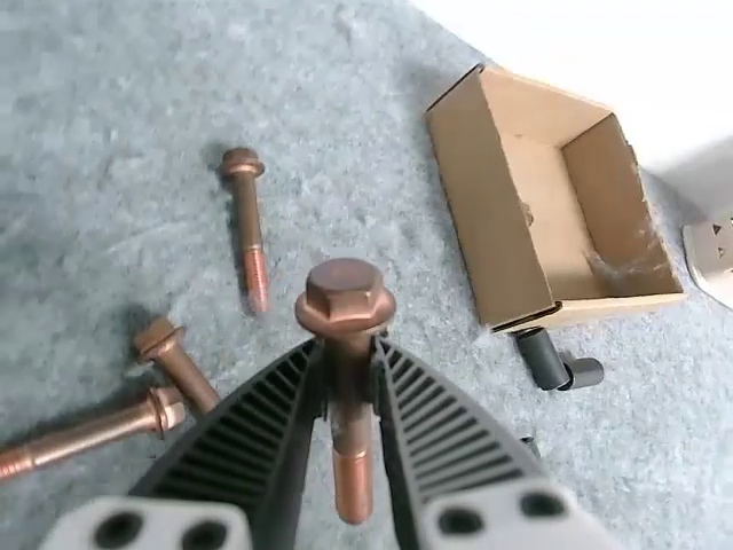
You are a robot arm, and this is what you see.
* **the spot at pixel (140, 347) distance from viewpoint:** 7.1 inches
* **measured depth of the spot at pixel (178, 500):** 3.2 inches
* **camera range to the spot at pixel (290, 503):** 3.7 inches
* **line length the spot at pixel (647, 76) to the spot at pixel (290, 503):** 18.7 inches
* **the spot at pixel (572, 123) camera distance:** 15.6 inches
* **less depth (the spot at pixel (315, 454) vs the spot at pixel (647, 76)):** The spot at pixel (315, 454)
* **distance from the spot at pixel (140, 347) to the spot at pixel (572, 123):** 13.8 inches
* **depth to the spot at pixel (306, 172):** 10.8 inches
